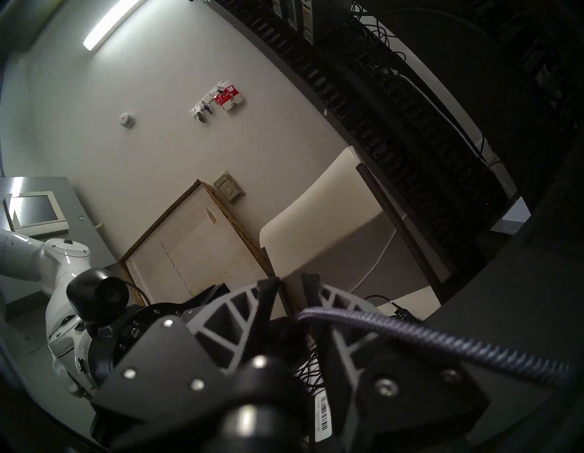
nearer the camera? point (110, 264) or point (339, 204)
point (339, 204)

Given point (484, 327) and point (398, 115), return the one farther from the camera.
point (398, 115)

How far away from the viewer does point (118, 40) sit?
1005 millimetres

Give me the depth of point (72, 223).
899 millimetres

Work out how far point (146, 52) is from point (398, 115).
1303 millimetres

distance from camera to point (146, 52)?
998 millimetres

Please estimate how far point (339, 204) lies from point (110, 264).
1121 millimetres

